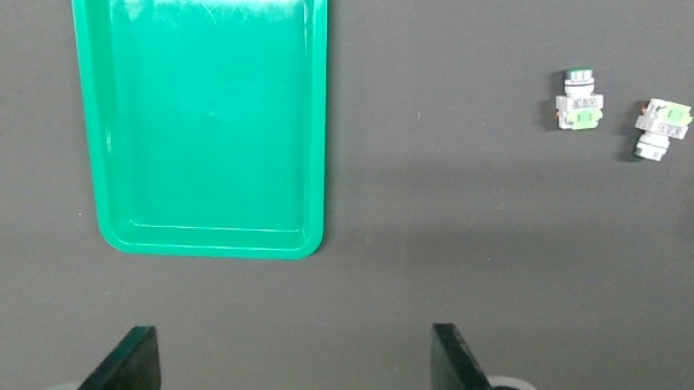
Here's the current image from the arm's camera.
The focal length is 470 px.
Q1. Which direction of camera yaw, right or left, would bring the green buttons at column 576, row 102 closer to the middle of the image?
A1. right

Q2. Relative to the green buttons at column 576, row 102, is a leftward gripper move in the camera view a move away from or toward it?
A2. away from

